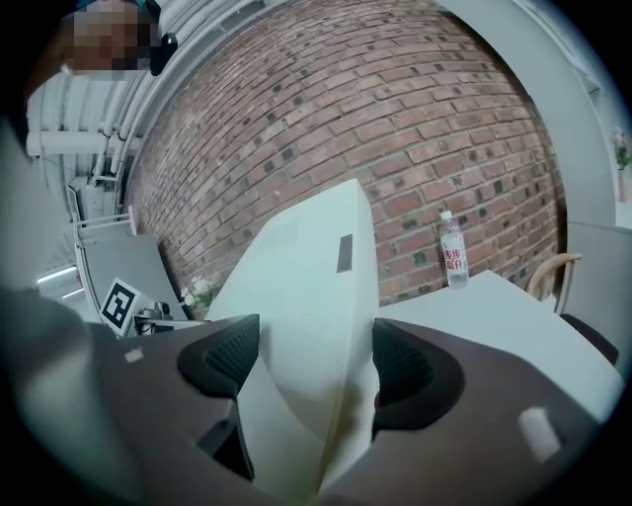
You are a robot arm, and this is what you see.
Let me know the depth of point column 285, row 138. Use a full sentence.
Answer: The camera is separated from point column 285, row 138 by 43.6 centimetres.
Out of point column 396, row 230 and point column 260, row 276, which is closer in? Use a full sentence.
Answer: For point column 396, row 230 versus point column 260, row 276, closer to the camera is point column 260, row 276.
What's the additional depth of point column 227, row 158 compared with point column 270, row 307? Use a full sentence.
Answer: Along the optical axis, point column 227, row 158 is offset behind point column 270, row 307 by 41.3 centimetres.
Depth to point column 322, row 334, please. Use a full sentence.
Answer: Seen from the camera, point column 322, row 334 lies at a depth of 7.5 centimetres.
